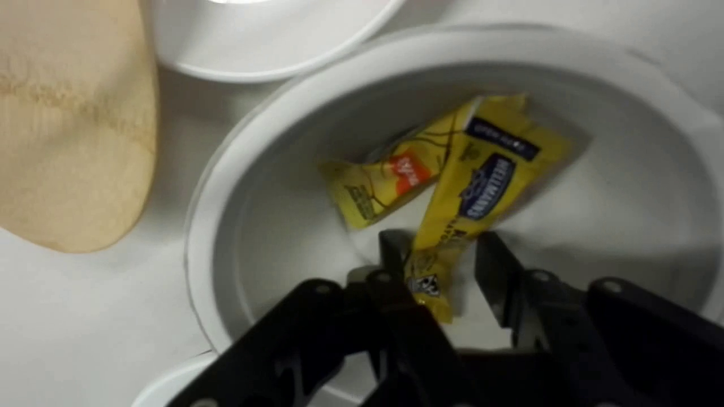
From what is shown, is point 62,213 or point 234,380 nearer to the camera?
point 234,380

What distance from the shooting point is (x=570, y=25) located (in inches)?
5.16

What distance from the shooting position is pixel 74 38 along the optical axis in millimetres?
113

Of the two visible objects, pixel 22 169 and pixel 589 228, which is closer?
pixel 22 169

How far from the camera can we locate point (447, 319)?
0.189m

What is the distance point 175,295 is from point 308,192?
0.337ft

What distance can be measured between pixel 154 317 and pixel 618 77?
0.220m

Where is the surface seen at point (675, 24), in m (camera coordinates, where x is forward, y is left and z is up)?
(0.130, -0.097, 0.057)

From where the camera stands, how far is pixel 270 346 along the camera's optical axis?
0.314 feet

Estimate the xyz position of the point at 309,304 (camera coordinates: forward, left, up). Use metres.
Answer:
(0.112, 0.015, -0.027)

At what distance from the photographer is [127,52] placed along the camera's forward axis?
0.115m

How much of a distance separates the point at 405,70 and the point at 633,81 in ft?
0.165

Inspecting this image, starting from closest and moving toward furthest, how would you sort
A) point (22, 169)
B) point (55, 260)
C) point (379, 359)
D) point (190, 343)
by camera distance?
point (379, 359) < point (22, 169) < point (55, 260) < point (190, 343)

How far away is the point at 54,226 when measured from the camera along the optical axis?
144 millimetres

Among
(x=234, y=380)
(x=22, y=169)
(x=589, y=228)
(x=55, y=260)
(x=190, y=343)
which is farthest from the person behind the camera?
(x=190, y=343)

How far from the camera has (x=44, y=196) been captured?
0.455ft

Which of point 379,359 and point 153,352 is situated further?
point 153,352

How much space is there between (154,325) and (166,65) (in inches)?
5.85

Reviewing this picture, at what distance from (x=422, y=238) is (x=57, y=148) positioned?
0.124 meters

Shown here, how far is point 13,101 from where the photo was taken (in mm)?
123

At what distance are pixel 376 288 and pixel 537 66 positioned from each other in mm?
72

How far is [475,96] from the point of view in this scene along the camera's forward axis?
11.9cm

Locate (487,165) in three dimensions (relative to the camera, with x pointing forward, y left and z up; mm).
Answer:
(132, -39, 13)
